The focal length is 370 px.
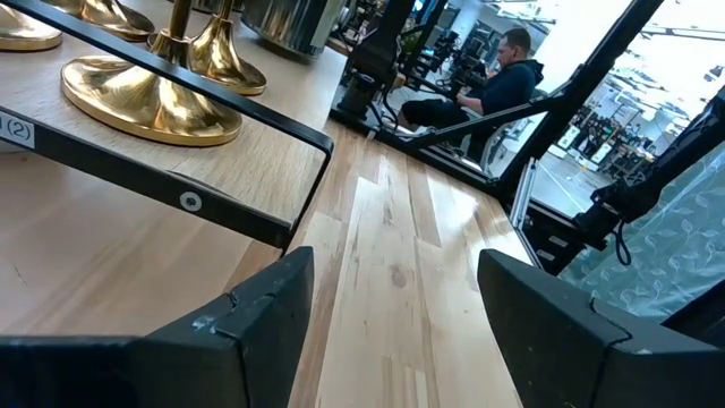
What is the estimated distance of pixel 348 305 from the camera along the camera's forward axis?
0.34 m

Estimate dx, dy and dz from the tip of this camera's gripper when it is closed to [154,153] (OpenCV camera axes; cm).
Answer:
(-8.6, -3.9, 2.2)

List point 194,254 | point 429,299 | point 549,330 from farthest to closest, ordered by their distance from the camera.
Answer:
point 429,299 > point 194,254 > point 549,330

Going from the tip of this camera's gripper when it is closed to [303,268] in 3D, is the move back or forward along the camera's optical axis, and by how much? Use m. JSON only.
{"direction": "back", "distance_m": 0.021}

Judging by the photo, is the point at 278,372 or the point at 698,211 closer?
the point at 278,372

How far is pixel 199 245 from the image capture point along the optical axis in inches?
12.34

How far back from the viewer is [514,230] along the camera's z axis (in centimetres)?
68.4

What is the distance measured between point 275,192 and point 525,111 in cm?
70.0

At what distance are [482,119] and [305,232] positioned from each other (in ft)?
1.68

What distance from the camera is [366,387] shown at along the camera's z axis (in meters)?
0.27

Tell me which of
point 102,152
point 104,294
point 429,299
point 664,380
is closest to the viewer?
point 664,380

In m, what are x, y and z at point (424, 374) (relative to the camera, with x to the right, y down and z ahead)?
(0.050, 0.140, 0.307)

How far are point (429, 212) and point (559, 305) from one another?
516 millimetres

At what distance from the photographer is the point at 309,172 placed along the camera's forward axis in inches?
6.59

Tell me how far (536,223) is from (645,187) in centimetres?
23.9

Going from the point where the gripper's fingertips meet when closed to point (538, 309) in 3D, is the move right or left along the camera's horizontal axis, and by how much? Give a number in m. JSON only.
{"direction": "right", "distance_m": 0.026}

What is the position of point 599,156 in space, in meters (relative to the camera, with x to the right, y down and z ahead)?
(2.048, -0.446, 3.176)

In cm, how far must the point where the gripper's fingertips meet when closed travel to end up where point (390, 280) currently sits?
29.0

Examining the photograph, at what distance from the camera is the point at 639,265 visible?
4.595ft

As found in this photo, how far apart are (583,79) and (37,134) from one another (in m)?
0.76

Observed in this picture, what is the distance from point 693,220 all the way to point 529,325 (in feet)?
5.38

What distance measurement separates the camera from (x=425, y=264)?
0.45 metres

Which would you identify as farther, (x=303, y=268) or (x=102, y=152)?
(x=102, y=152)

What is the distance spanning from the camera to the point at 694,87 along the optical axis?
9.028ft

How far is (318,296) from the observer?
32.7 centimetres

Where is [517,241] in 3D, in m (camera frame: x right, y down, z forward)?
(0.268, 0.060, 0.645)
